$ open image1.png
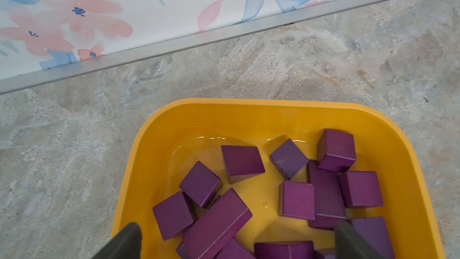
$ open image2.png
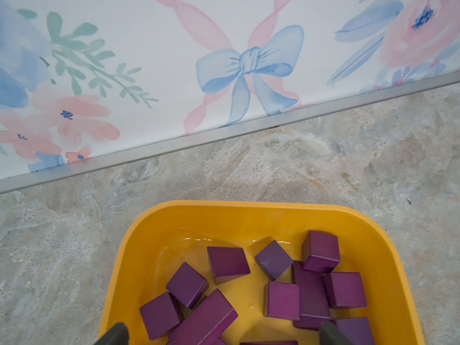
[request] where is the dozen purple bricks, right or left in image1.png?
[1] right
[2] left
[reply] [1]
